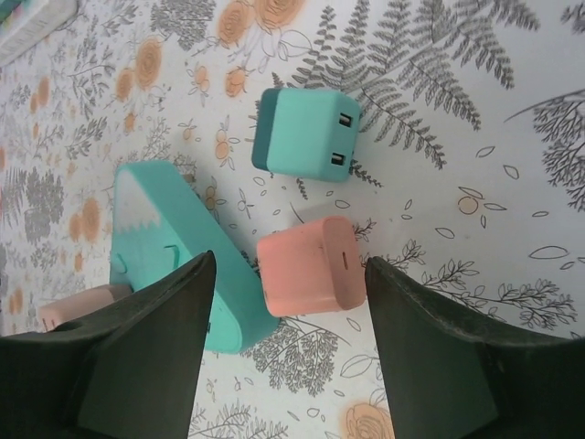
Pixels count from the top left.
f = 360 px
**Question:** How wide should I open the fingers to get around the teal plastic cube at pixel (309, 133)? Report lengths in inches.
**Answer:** About 1.9 in

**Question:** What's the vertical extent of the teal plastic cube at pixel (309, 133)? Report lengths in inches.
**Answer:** About 1.1 in

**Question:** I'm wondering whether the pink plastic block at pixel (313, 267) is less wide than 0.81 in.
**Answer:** No

